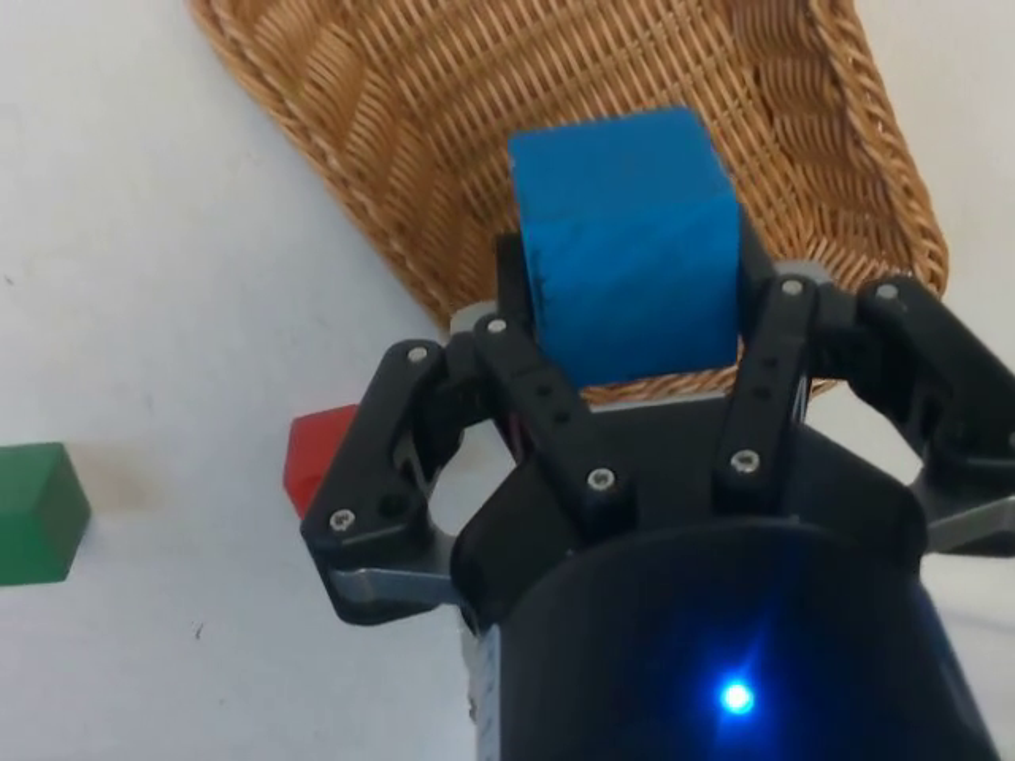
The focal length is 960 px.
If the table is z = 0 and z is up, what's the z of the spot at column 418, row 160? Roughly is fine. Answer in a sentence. Relative to the table, the height of the spot at column 418, row 160 is 3 centimetres.
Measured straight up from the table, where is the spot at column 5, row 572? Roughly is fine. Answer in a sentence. Measured up from the table, the spot at column 5, row 572 is at 5 centimetres.
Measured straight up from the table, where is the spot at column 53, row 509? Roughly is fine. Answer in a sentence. Measured up from the table, the spot at column 53, row 509 is at 4 centimetres.
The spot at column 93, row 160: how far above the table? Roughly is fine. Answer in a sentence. Measured up from the table, the spot at column 93, row 160 is at 0 centimetres.
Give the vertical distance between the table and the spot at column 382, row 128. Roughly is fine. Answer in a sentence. The spot at column 382, row 128 is 3 centimetres above the table.
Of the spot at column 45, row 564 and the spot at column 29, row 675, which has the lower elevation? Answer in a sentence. Of the spot at column 45, row 564 and the spot at column 29, row 675, the spot at column 29, row 675 is lower.
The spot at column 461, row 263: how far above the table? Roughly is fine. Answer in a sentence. Measured up from the table, the spot at column 461, row 263 is at 4 centimetres.
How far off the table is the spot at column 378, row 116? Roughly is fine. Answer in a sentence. Relative to the table, the height of the spot at column 378, row 116 is 3 centimetres.
